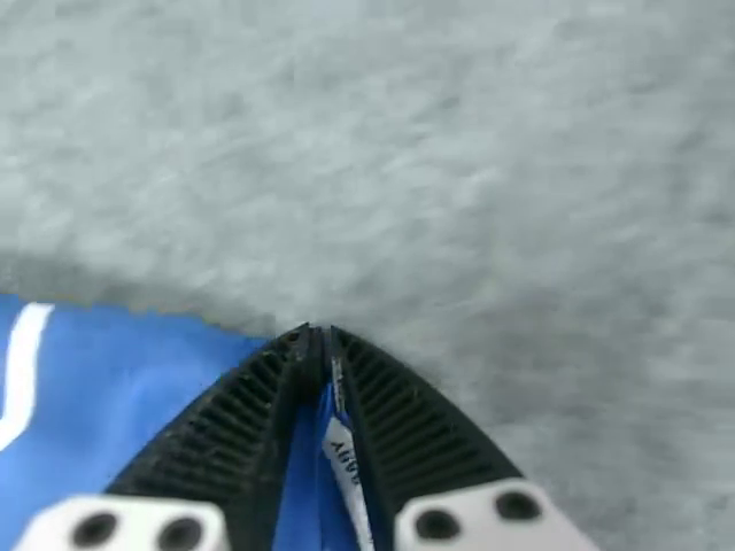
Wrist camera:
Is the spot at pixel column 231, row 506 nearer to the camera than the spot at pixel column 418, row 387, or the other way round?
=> The spot at pixel column 231, row 506.
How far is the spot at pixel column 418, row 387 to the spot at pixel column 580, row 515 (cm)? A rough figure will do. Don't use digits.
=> Seven centimetres.
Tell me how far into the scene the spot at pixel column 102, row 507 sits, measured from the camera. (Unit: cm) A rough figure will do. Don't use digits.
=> Eight centimetres.
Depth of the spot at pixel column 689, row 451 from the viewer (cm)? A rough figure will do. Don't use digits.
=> Thirteen centimetres.
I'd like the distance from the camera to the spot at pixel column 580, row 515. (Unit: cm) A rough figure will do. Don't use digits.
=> Fourteen centimetres.
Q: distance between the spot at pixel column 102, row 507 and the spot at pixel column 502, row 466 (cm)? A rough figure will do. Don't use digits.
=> Six centimetres.
